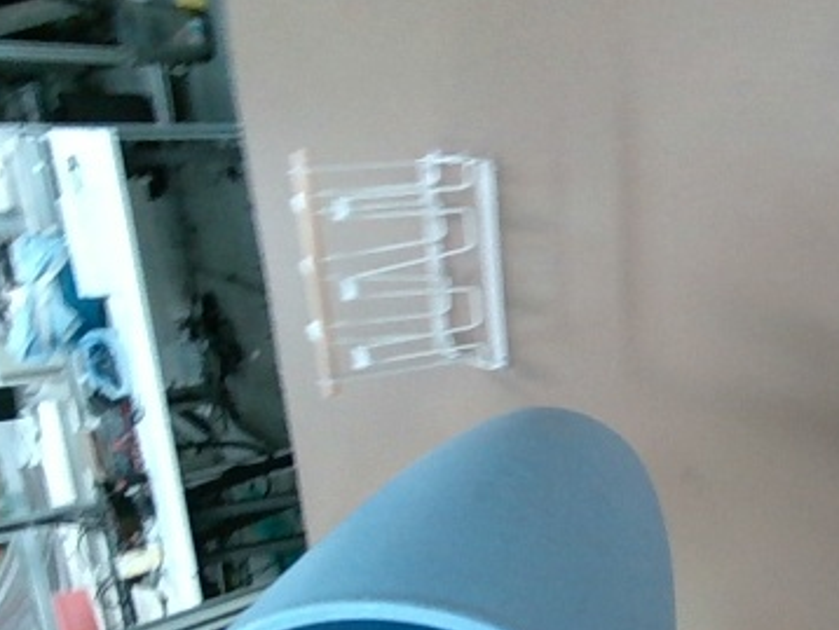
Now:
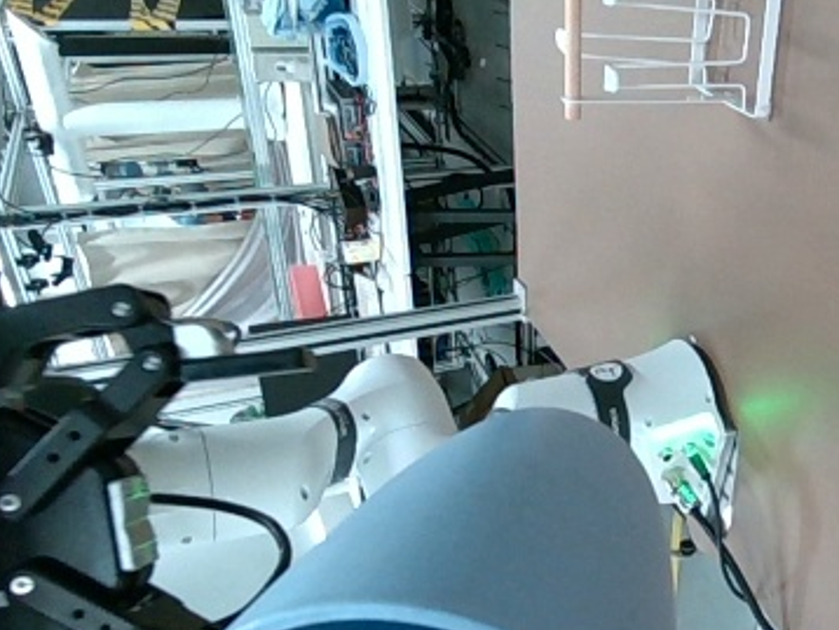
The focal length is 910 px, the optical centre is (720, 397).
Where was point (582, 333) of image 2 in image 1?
hidden
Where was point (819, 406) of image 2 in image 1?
hidden
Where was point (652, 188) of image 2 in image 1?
[423, 443]
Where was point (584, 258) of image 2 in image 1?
hidden
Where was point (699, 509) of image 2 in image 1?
out of view
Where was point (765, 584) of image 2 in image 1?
out of view
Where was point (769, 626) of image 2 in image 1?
out of view
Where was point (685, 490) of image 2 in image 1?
out of view
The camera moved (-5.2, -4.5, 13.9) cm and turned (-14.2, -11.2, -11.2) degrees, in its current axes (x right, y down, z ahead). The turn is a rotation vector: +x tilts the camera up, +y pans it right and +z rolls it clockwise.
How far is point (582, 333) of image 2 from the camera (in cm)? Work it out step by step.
In image 1: hidden, so can't triangulate
Depth ≈ 147.4 cm
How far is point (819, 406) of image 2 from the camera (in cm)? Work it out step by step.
In image 1: hidden, so can't triangulate
Depth ≈ 91.0 cm
